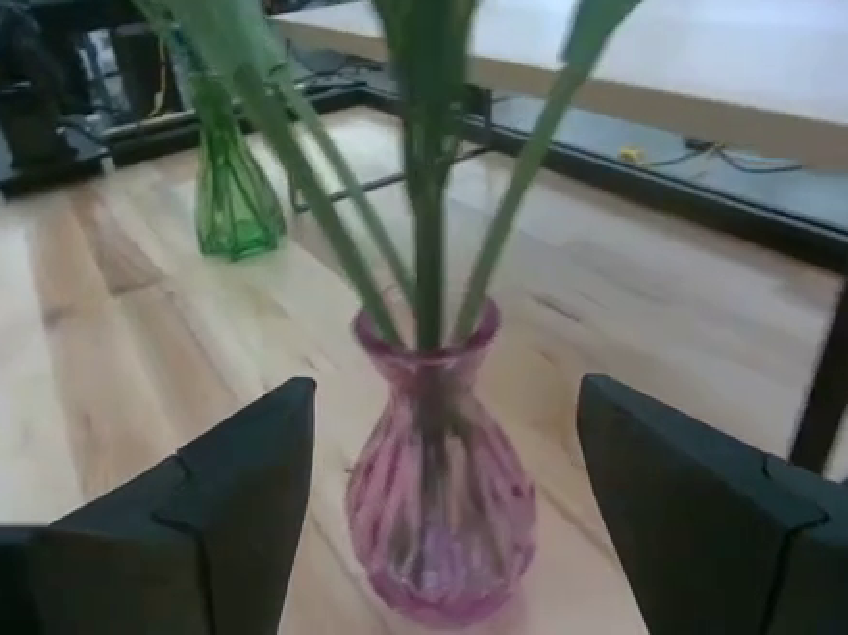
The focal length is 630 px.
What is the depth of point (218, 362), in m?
0.34
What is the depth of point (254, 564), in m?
0.07
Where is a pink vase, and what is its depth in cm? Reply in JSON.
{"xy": [439, 501], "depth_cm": 17.3}
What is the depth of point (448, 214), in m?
0.48
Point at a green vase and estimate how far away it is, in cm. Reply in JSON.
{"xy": [239, 218], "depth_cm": 44.5}
